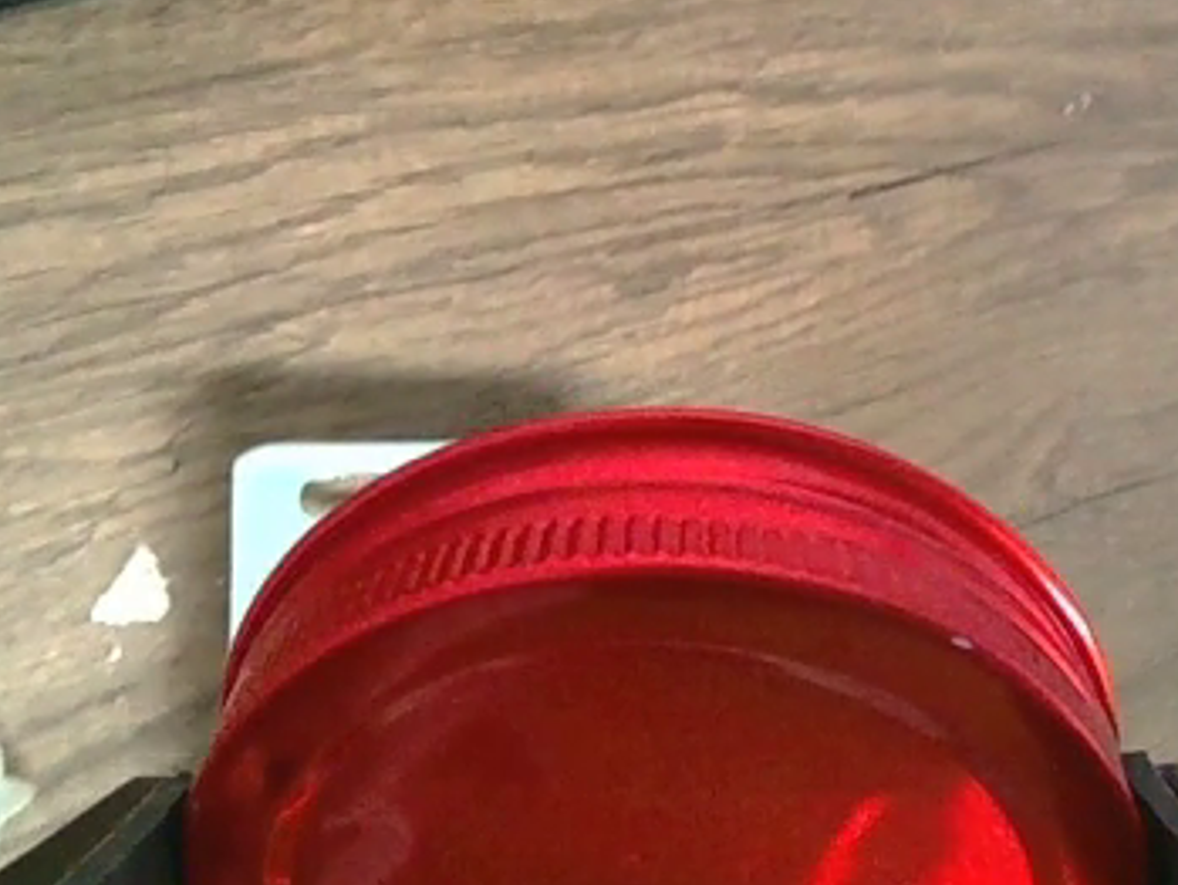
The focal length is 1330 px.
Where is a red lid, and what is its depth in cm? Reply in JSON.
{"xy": [659, 798], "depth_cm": 7.7}
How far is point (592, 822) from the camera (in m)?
0.078
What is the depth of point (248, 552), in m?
0.249
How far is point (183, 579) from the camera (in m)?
0.263
